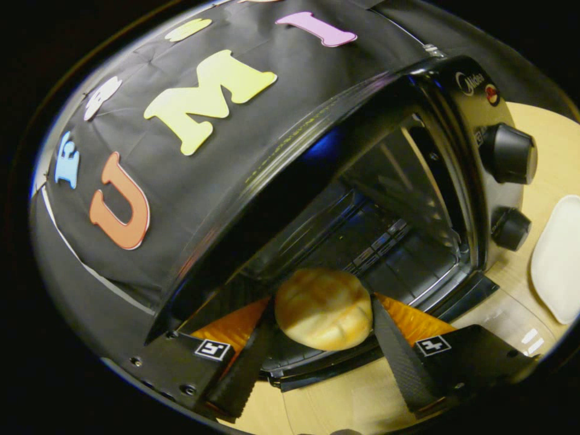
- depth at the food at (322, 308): 105 millimetres
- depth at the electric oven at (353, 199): 303 millimetres
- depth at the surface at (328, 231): 313 millimetres
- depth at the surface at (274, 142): 453 millimetres
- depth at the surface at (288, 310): 113 millimetres
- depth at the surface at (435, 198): 89 millimetres
